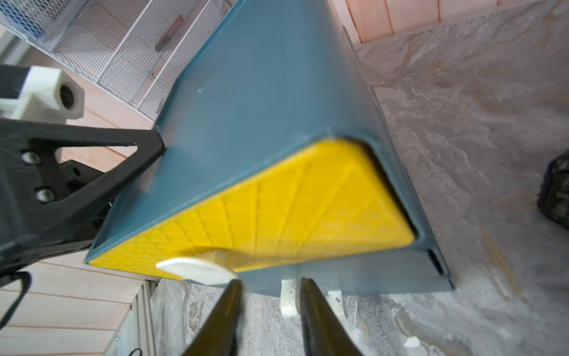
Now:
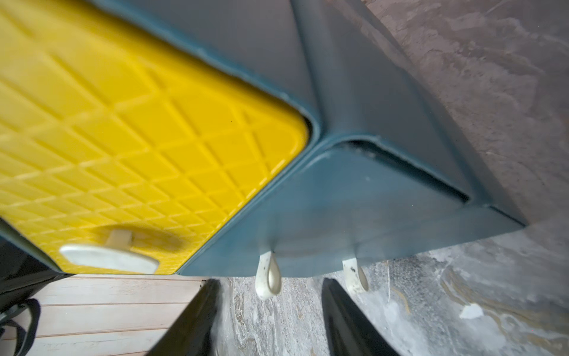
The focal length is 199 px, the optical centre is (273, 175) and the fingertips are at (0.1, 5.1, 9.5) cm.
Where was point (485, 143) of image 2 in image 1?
[437, 227]
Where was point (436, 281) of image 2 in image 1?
[392, 317]
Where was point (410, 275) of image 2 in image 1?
[373, 310]
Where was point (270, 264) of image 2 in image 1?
[299, 289]
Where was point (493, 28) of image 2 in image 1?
[452, 151]
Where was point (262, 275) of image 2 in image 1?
[288, 297]
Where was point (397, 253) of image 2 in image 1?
[371, 292]
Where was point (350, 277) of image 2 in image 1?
[335, 306]
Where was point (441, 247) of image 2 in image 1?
[399, 293]
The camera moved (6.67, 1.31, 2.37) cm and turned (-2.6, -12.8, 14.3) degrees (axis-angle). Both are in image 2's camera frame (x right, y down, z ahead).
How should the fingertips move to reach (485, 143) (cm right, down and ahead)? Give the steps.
In image 1: (437, 227)
Lens distortion: small
With the camera's turn undone = (437, 227) rotated by (2.6, 12.8, -14.3) degrees = (538, 171)
Parallax in x = 538 - 485 = 53 px
Pixels from centre = 538 - 273 = 265 px
Depth = (focal length * move right - pixels from centre * move ahead) / parallax = (199 * 6.67 - 265 * 2.37) / 53 = (1327.33 - 628.05) / 53 = 699.28 / 53 = 13.2 cm
Right of the camera: about 14.2 cm
Down from the camera: about -2.0 cm
From the fingertips = (right, down, depth) - fingertips = (14.2, -2.0, 13.2) - (0.1, 5.1, 9.5) = (14.1, -7.1, 3.7) cm
Between the fingers? no
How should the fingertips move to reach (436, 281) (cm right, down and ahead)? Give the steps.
In image 1: (392, 317)
Lens distortion: small
With the camera's turn undone = (392, 317) rotated by (2.6, 12.8, -14.3) degrees = (496, 286)
Parallax in x = 496 - 436 = 60 px
Pixels from centre = 496 - 273 = 223 px
Depth = (focal length * move right - pixels from centre * move ahead) / parallax = (199 * 6.67 - 223 * 2.37) / 60 = (1327.33 - 528.51) / 60 = 798.82 / 60 = 13.3 cm
Right of the camera: about 11.0 cm
Down from the camera: about 6.6 cm
From the fingertips = (right, down, depth) - fingertips = (11.0, 6.6, 13.3) - (0.1, 5.1, 9.5) = (10.9, 1.5, 3.8) cm
Between the fingers? no
